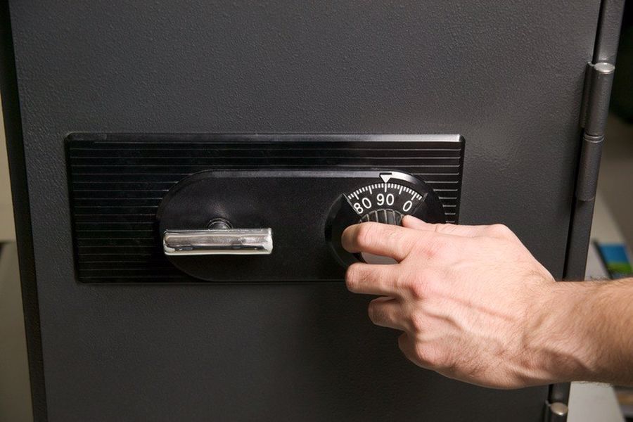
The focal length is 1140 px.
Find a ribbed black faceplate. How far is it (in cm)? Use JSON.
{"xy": [170, 159], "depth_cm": 80.6}
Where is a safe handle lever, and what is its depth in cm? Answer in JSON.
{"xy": [217, 241], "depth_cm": 78.2}
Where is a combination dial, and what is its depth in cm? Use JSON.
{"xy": [382, 208], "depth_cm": 81.9}
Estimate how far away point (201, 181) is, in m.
0.810
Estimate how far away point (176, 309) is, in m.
0.845
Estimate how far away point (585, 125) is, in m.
0.805
